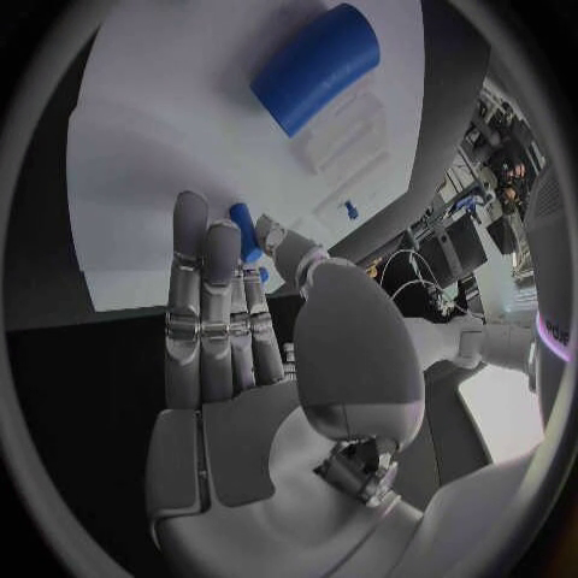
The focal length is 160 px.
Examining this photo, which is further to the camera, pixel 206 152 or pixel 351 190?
pixel 351 190

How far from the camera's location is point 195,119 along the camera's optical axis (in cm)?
6.6

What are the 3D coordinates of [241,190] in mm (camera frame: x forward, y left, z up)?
(126, 37, 66)

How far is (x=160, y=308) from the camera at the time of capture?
0.23m

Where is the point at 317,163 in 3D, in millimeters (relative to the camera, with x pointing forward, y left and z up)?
(131, -30, 92)

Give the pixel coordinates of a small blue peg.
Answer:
[245,233]

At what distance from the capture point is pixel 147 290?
16.7 cm

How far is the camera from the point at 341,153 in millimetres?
129

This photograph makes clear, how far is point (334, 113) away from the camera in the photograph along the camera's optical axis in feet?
0.31

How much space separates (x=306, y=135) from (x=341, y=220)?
16.1cm

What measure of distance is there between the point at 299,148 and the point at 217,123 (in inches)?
2.60

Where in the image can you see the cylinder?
[316, 66]

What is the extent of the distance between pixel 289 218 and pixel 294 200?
2.6 cm

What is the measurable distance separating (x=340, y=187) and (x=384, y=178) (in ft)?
0.28

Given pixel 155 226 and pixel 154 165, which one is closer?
pixel 154 165

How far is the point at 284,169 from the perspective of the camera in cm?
12.5

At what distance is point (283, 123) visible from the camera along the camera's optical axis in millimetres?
66

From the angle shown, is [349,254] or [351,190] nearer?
[351,190]

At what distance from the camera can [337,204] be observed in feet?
0.66
